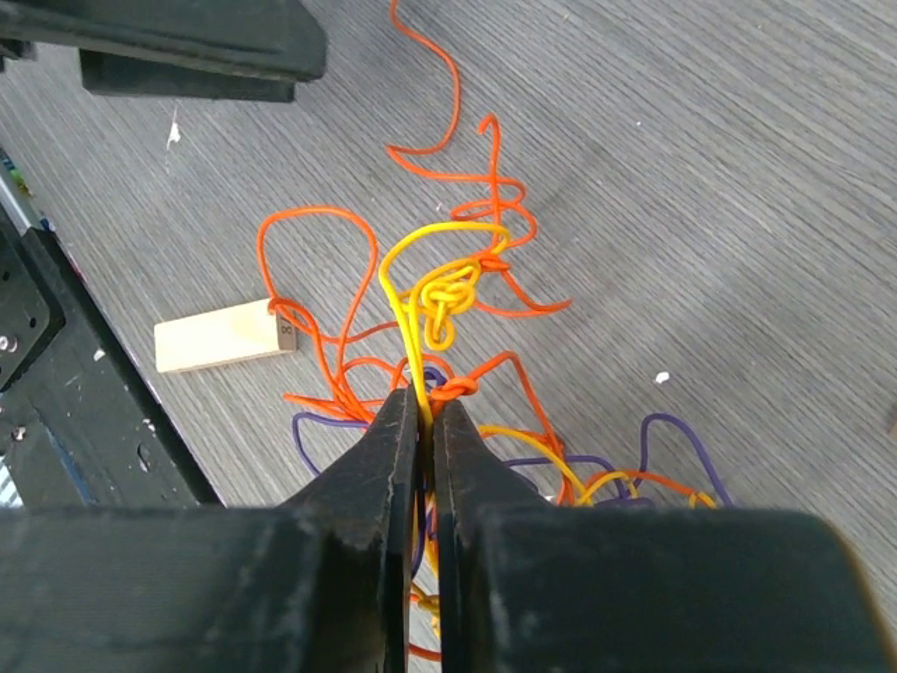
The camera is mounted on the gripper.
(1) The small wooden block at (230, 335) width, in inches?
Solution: My estimate is 1.0 inches.
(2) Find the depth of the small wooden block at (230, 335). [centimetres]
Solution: The camera is 28.1 centimetres from the small wooden block at (230, 335).
